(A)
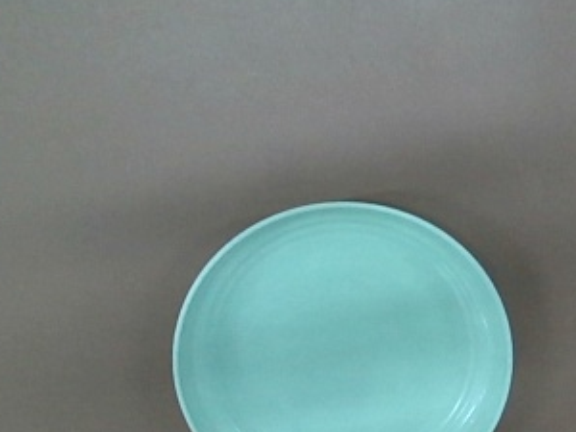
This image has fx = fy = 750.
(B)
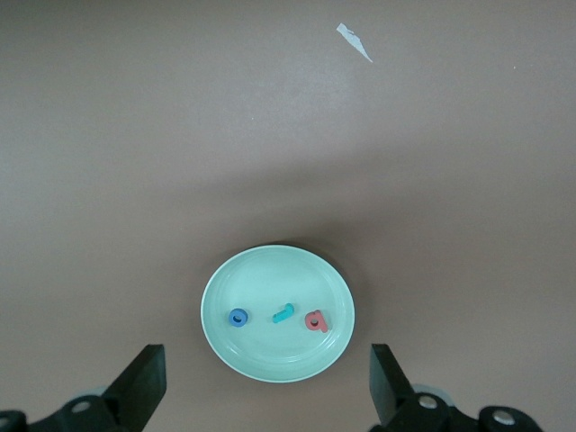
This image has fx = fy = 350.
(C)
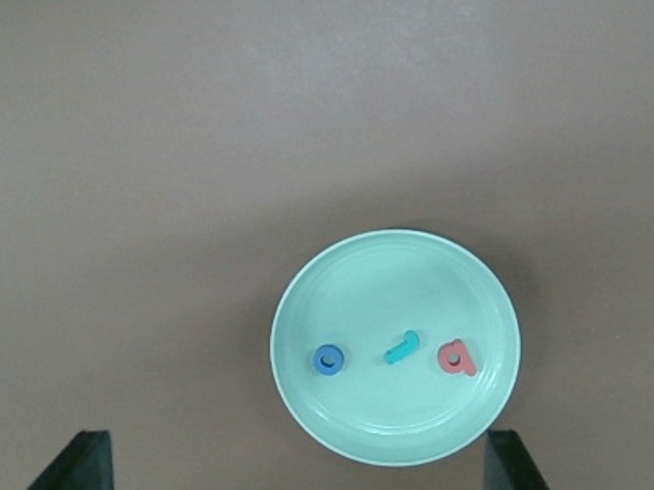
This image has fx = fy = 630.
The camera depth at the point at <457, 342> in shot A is 43.8 cm.
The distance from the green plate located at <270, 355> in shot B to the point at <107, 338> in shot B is 23.3 cm.
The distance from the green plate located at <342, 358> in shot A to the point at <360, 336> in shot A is 1.7 cm.
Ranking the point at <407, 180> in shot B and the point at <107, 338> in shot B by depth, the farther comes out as the point at <107, 338> in shot B.
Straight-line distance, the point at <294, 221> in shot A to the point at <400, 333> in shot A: 9.4 cm.
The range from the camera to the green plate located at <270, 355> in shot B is 48.2 cm.
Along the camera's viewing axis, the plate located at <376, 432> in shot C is 53.6 cm out.
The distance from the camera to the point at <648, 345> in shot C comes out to 51.7 cm.
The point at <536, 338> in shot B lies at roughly 47.1 cm from the camera.
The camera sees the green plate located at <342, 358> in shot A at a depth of 44.7 cm.
